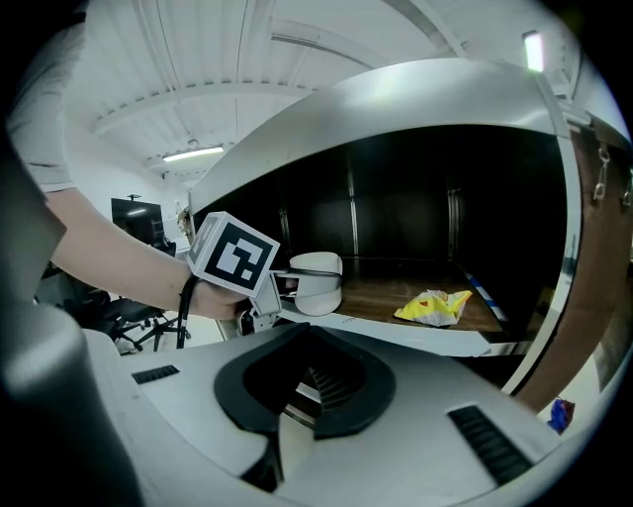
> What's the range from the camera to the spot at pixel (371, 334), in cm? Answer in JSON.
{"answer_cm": 19.0}
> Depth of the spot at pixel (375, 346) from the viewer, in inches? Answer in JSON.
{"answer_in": 2.9}
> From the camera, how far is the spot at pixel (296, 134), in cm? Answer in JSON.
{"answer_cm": 14.5}
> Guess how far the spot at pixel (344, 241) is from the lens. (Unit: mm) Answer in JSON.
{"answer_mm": 616}
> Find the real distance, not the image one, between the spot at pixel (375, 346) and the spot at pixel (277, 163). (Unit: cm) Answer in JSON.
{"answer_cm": 20.6}
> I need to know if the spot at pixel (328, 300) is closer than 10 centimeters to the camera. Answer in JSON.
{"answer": false}
